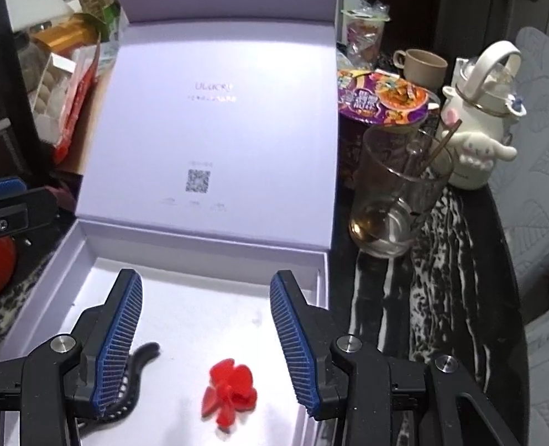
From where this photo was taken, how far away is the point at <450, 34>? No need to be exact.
266 cm
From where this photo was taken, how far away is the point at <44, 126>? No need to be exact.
29 cm
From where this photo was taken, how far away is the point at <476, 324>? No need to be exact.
28 cm
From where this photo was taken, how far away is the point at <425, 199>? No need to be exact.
26 cm
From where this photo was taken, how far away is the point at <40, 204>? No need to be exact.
13 cm
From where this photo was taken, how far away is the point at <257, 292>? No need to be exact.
30 cm
